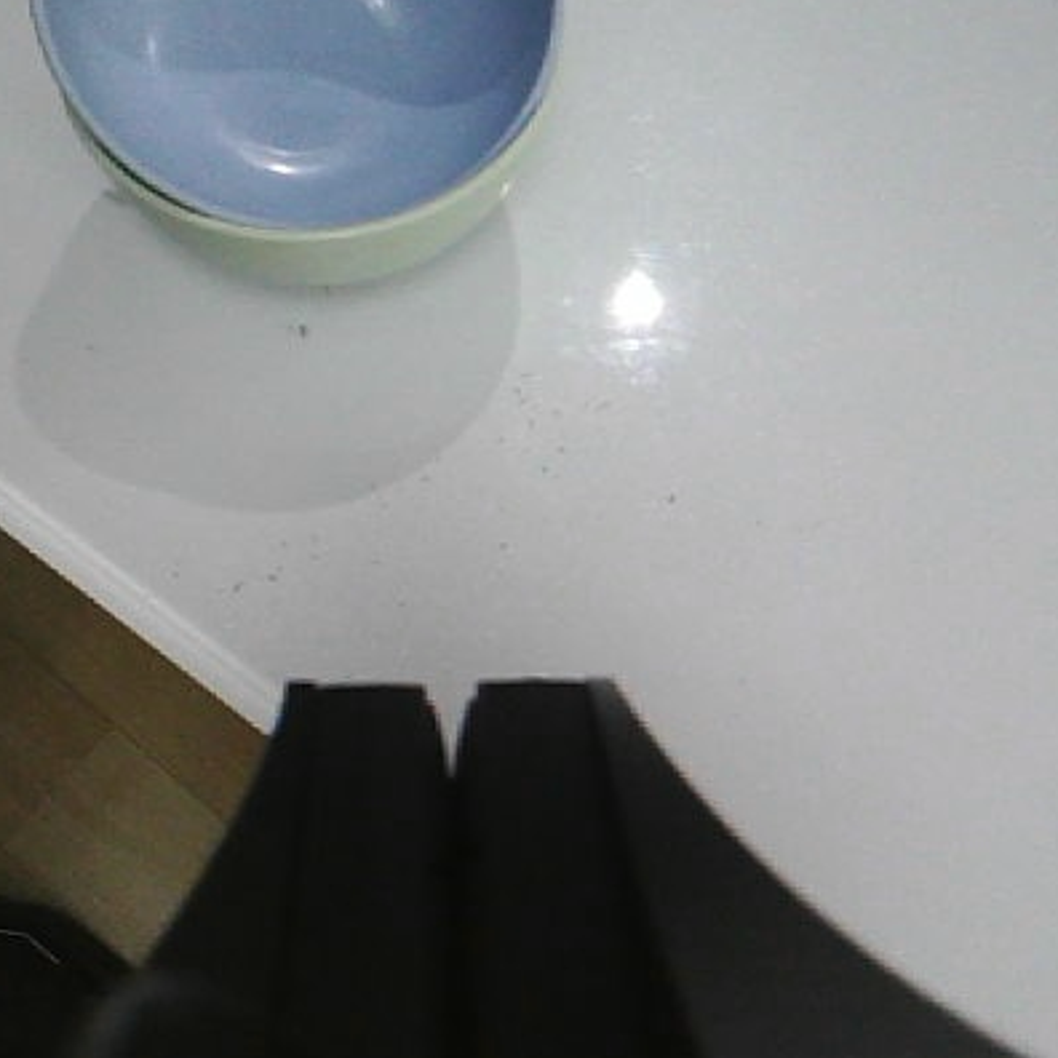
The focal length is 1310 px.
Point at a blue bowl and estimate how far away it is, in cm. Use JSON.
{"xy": [295, 9], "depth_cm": 38.9}
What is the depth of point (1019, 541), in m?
0.34
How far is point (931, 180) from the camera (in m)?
0.40
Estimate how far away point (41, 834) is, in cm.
105.4
